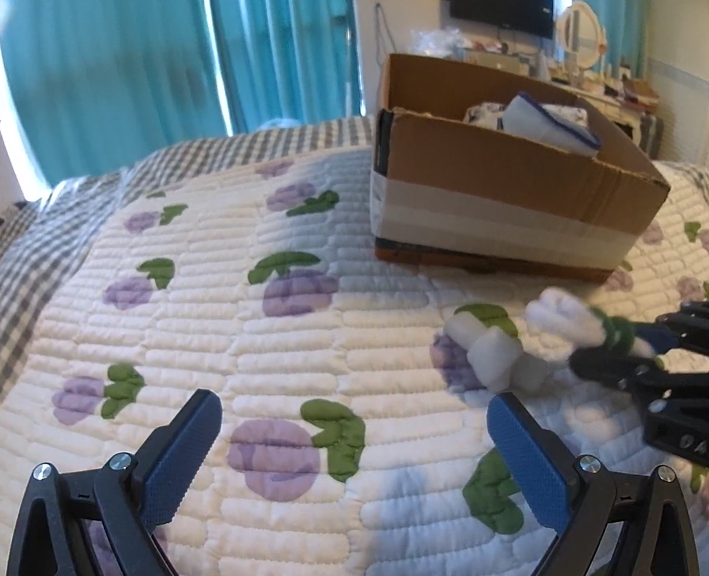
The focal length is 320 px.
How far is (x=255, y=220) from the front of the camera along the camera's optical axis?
270mm

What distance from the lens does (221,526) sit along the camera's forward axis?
0.348 feet

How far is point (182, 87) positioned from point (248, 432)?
1807 millimetres

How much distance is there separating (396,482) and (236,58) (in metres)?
2.263

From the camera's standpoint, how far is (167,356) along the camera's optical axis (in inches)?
6.87

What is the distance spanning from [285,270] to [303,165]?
0.160m

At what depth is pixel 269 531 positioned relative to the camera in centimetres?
10.7

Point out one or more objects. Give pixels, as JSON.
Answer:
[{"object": "curtains", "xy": [109, 57]}]

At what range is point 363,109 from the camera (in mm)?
1887

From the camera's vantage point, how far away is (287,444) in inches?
5.58

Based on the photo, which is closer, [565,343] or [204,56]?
[565,343]

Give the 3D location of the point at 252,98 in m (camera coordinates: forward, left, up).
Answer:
(1.784, 0.660, 1.257)

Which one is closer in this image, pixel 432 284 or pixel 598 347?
pixel 598 347

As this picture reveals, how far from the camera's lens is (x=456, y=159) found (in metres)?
0.157

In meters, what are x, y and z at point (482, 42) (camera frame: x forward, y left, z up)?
(1.373, -0.752, 1.460)

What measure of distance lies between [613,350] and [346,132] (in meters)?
0.378

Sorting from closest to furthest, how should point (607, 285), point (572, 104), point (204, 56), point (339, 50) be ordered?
point (607, 285) < point (572, 104) < point (204, 56) < point (339, 50)

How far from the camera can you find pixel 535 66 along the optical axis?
1471 mm
